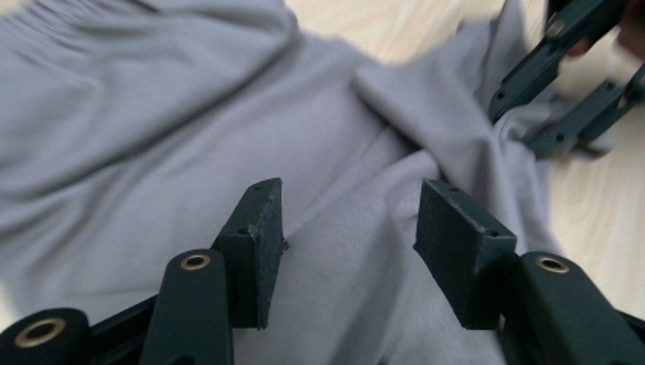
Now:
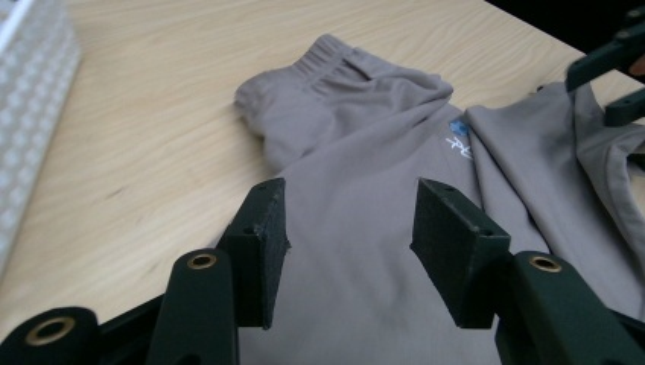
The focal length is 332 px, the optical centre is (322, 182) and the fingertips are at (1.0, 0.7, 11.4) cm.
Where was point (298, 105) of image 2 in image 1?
[30, 82]
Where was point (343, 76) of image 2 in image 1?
[109, 14]
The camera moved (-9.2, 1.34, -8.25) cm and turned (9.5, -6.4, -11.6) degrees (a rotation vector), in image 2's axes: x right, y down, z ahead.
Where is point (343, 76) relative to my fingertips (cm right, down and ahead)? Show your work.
In image 1: (109, 14)
Lens distortion: small
Corrected for the turn = (109, 14) rotated by (-9.5, 6.4, 11.6) degrees = (198, 55)
Parallax in x = 198 − 343 = -145 px
Pixels from centre = 198 − 322 = -124 px
Depth = (focal length × move right − pixels from centre × move ahead) / parallax = (332 × (-9.2) − (-124) × (-8.25)) / (-145) = (-3054.4 − 1023) / (-145) = -4077.4 / (-145) = 28.1 cm
Right of the camera = (x − centre x) × depth / focal length = (343 − 322) × 28.1 / 332 = 1.8 cm
Down from the camera = (y − centre y) × depth / focal length = (76 − 182) × 28.1 / 332 = -9.0 cm
From the fingertips = (right, down, depth) − fingertips = (1.8, -9.0, 28.1) − (1.0, 0.7, 11.4) = (0.8, -9.7, 16.7) cm
Would closing now pinch that exact spot? no
